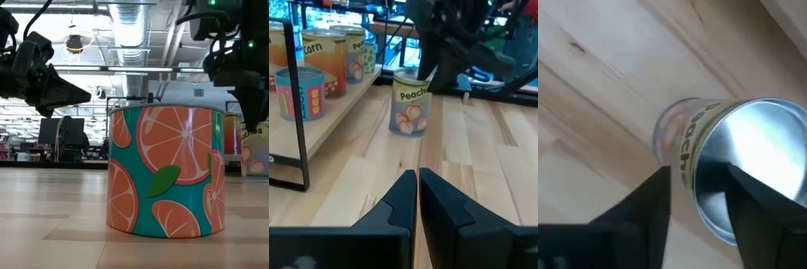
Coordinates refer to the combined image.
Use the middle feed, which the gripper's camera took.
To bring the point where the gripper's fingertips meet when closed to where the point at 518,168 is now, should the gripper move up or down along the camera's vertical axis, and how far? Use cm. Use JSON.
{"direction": "down", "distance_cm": 3.0}

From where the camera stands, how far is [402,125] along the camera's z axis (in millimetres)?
397

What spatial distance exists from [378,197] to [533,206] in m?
0.19

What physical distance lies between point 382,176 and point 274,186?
12.7cm

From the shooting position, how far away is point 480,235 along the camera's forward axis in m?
0.05

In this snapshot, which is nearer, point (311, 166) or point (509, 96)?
point (311, 166)

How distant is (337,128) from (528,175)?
0.30m

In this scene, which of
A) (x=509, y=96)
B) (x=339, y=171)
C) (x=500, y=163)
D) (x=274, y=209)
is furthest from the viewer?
(x=509, y=96)

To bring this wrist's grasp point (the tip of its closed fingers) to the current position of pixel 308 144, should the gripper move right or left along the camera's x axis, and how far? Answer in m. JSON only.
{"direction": "left", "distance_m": 0.114}

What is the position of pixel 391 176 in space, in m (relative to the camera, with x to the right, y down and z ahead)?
(-0.016, 0.054, 0.312)

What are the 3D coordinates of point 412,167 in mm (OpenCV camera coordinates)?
(12, 46, 333)

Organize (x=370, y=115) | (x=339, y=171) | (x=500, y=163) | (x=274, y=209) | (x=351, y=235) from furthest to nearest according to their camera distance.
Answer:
(x=370, y=115), (x=500, y=163), (x=339, y=171), (x=274, y=209), (x=351, y=235)

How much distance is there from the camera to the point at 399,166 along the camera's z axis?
0.33m

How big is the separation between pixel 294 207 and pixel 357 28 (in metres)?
0.32

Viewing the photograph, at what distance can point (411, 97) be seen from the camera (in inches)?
14.53

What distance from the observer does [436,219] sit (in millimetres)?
77

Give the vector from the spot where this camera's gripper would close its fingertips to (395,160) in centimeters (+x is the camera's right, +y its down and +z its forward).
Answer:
(-1.7, 1.6, 23.4)

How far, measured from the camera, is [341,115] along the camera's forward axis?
1.162ft

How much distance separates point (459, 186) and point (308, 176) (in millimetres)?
184

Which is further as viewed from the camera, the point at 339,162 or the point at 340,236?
the point at 339,162

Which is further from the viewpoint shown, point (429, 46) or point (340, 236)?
point (429, 46)

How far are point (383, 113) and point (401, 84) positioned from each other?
0.387 feet

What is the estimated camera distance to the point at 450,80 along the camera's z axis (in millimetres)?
339

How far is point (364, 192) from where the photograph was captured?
28.1 cm

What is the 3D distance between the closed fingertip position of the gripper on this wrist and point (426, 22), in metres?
0.23

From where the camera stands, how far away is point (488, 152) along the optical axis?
0.39 metres

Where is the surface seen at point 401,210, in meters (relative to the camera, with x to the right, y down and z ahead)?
(-0.001, 0.021, 0.067)
